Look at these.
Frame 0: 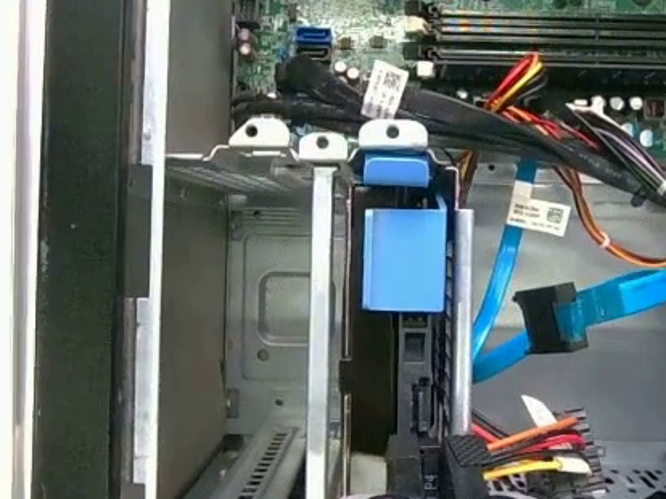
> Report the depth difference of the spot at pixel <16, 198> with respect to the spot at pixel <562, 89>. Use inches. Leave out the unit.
2.0
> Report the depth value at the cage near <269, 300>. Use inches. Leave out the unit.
12.7
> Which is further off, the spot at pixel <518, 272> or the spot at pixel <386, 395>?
spot at pixel <518, 272>
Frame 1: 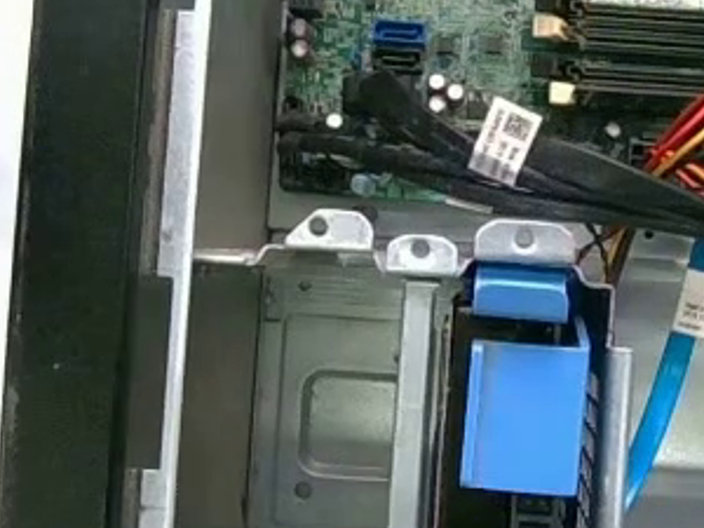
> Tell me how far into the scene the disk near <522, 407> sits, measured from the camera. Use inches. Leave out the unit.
6.4
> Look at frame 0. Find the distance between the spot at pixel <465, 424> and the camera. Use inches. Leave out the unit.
6.8
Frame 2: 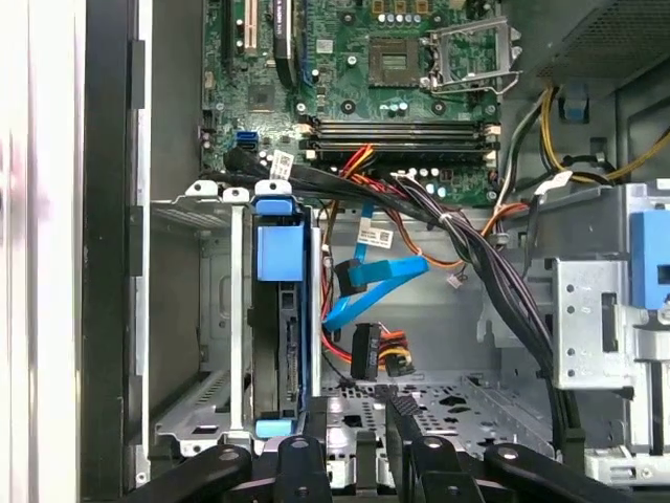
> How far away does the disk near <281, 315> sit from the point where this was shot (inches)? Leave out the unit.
8.0
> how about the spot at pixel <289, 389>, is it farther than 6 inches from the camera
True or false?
True
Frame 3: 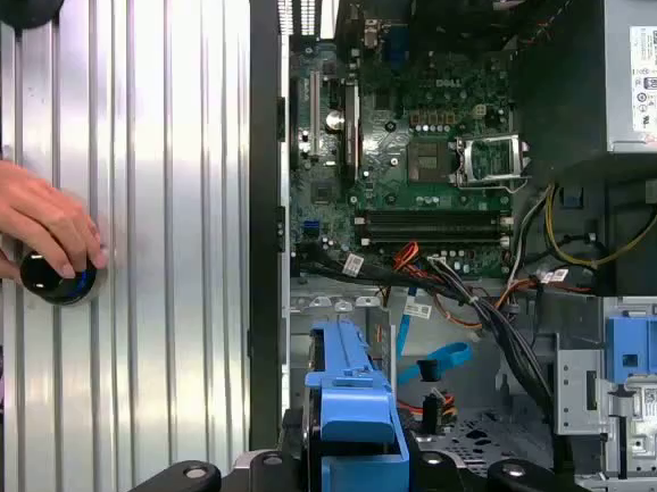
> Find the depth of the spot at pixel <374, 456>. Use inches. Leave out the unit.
4.3
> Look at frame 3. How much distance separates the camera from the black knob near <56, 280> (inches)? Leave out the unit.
16.5
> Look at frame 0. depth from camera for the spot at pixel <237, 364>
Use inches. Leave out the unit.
12.8
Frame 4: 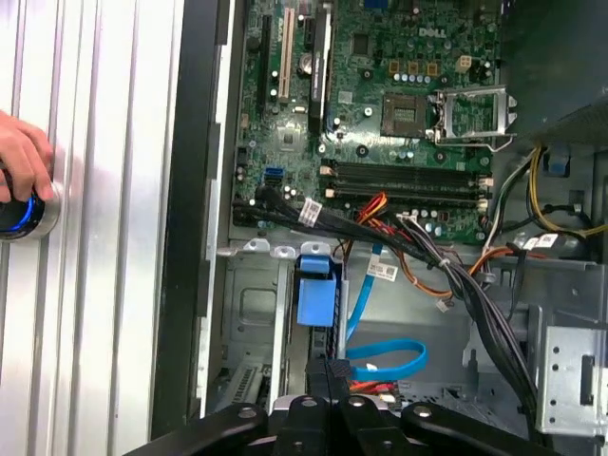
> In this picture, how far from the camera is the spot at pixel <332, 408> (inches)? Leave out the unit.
5.0
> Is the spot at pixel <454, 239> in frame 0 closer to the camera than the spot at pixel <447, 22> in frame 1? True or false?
True
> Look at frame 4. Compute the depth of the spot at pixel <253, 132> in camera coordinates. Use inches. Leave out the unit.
14.2
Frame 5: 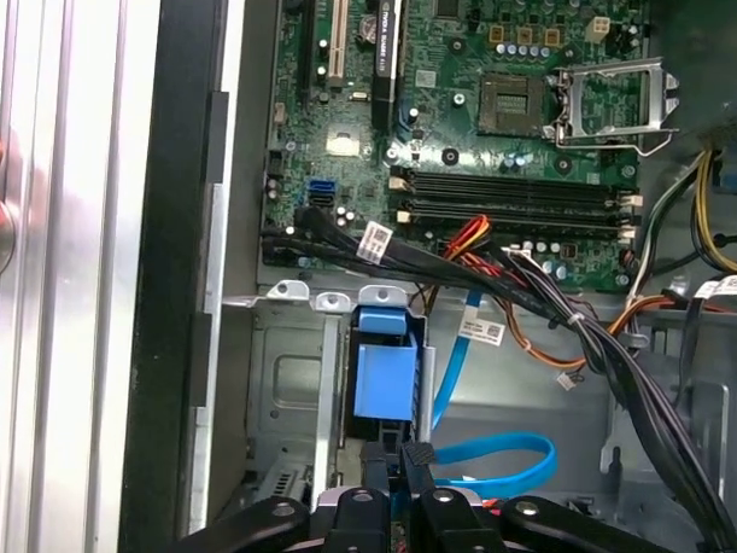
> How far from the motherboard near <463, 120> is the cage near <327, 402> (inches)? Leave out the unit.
8.7
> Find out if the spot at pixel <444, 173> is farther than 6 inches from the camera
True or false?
True
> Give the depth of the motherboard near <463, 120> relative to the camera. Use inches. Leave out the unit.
12.6
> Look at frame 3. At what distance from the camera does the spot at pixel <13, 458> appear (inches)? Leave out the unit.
18.0
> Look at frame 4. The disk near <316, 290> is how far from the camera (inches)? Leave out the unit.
8.6
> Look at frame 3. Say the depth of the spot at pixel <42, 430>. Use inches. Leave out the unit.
18.0
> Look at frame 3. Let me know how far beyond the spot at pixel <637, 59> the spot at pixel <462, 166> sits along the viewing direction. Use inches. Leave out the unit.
5.1
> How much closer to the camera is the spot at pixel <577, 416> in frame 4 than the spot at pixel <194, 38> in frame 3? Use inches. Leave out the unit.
10.7
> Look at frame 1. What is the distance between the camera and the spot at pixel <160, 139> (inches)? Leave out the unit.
6.2
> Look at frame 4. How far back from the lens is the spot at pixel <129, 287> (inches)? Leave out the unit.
14.9
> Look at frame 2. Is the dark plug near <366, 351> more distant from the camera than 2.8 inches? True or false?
True
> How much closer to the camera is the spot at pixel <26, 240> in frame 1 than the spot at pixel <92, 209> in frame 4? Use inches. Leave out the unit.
8.8
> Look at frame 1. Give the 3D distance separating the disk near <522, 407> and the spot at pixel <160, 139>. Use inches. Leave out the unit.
3.0
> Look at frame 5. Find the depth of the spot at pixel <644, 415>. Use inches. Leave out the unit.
8.5
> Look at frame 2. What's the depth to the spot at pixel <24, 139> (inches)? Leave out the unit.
14.0
